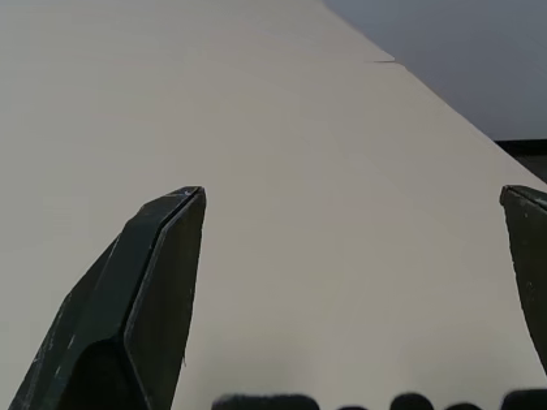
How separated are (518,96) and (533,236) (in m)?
1.681

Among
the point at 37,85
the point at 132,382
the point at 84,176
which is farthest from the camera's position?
the point at 37,85

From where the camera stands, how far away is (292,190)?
0.274 meters

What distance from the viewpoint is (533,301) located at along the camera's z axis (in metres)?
0.100

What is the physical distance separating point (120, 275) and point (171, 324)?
0.055ft

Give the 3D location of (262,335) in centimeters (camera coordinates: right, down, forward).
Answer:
(-0.4, 4.8, 19.3)

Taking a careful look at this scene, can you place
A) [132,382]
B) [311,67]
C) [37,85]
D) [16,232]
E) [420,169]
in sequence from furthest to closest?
1. [311,67]
2. [37,85]
3. [420,169]
4. [16,232]
5. [132,382]

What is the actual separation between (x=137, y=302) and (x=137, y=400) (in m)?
0.016

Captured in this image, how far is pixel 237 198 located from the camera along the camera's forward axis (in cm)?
26.4

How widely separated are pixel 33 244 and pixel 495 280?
0.203 m

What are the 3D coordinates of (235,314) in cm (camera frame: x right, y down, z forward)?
(-1.4, 4.2, 20.1)

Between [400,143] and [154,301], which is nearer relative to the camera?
[154,301]

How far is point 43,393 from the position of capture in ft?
0.232

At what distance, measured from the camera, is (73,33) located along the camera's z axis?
44.0 centimetres

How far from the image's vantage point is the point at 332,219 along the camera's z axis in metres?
0.256

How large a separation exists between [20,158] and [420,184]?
0.218m

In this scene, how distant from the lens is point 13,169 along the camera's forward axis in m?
0.265

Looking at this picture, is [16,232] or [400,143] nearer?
[16,232]

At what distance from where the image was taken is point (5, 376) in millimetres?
172

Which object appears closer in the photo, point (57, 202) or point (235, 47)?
point (57, 202)

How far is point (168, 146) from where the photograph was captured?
0.300m

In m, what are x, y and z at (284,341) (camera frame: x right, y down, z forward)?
(0.004, 0.050, 0.192)

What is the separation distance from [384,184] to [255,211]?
81mm
